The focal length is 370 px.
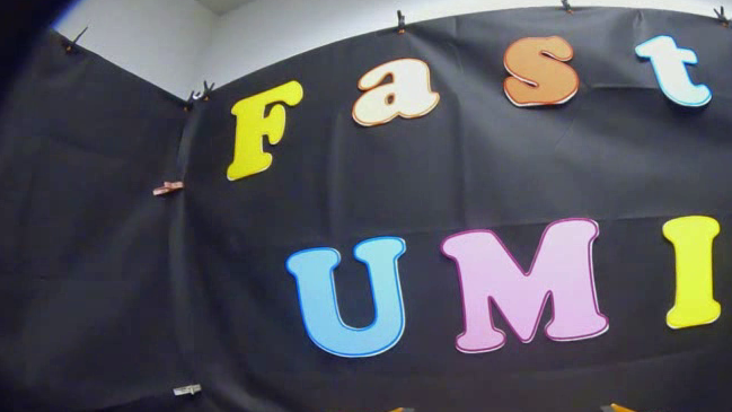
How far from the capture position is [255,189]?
113.2cm

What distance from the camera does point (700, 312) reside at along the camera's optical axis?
578 mm

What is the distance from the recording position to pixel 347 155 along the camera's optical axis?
1.033 metres

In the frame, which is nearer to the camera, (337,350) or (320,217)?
(337,350)

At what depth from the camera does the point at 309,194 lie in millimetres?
1048

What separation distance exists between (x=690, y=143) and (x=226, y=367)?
1.586 metres

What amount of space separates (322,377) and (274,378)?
177 millimetres

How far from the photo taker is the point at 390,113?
1034 mm

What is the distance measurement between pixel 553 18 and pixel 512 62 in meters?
0.284

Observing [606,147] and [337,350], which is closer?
[606,147]

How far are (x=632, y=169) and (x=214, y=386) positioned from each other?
1444 millimetres

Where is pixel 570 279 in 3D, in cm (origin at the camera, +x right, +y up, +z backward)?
(45.4, -18.5, -72.3)

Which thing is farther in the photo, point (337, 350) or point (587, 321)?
point (337, 350)

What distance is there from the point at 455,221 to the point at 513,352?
385 mm

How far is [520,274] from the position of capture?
769mm

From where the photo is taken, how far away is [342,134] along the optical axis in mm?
1063

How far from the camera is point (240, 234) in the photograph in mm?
1112

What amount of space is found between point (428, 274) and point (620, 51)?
0.960 metres

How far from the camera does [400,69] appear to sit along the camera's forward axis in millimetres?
1082

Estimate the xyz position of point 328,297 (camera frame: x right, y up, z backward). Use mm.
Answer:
(-107, -265, -952)

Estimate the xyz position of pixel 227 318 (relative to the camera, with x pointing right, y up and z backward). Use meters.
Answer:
(-0.475, -0.370, -1.091)
